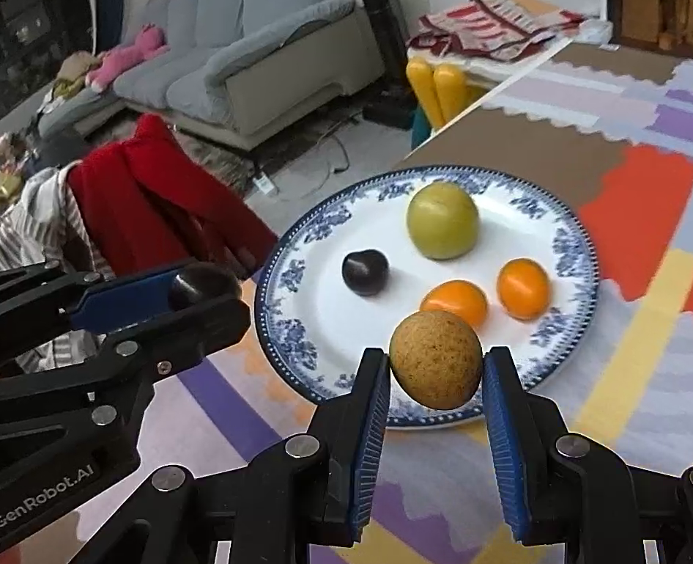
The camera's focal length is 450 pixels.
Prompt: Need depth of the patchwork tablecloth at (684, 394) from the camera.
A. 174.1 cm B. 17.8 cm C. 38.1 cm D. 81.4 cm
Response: B.

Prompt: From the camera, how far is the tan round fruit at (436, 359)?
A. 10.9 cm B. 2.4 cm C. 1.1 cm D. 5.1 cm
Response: A.

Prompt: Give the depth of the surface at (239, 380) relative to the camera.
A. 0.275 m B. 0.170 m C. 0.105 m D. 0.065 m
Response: A.

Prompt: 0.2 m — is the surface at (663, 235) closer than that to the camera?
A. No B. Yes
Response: A.

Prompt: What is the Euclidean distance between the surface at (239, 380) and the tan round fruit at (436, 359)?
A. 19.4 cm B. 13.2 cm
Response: A.

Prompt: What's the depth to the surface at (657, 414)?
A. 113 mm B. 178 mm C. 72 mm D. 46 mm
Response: B.

